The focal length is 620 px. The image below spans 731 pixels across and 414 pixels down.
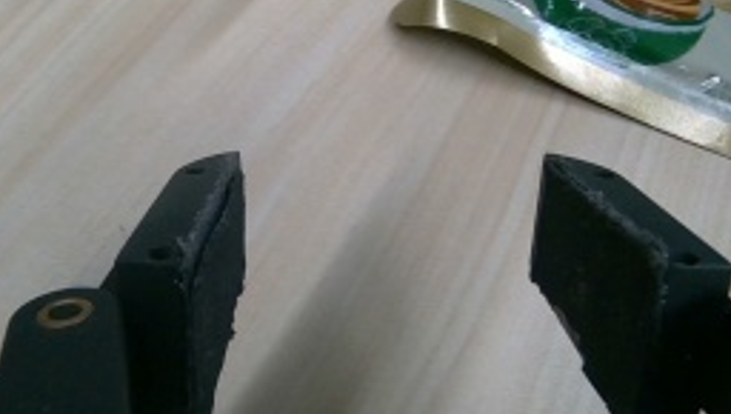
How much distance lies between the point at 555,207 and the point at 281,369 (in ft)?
0.248

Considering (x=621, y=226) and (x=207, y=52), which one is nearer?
(x=621, y=226)

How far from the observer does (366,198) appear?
0.161m

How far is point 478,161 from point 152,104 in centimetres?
8.9

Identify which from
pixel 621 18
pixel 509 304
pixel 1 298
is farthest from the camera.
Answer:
pixel 621 18

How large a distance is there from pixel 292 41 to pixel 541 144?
0.253ft

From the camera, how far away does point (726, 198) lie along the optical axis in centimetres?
18.3

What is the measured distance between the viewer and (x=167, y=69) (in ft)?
0.540

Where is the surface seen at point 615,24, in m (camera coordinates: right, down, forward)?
(0.074, -0.054, 0.183)

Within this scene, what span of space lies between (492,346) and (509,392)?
0.011 metres

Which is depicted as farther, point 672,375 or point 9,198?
point 9,198

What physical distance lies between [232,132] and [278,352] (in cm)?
5.8

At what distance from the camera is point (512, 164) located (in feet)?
0.570

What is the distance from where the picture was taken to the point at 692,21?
0.191 m

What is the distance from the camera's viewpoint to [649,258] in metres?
0.074

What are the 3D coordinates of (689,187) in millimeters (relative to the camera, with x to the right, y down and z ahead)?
(93, -6, 182)

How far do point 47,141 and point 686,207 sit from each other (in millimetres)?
173

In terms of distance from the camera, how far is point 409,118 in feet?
0.568

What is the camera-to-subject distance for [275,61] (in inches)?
6.77

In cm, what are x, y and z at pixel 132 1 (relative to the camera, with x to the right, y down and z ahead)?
(-6.7, -5.9, 17.0)

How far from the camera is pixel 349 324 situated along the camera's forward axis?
148 mm

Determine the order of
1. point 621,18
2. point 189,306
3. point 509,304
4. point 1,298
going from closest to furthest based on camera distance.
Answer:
point 189,306 → point 1,298 → point 509,304 → point 621,18

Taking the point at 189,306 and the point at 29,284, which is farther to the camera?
the point at 29,284
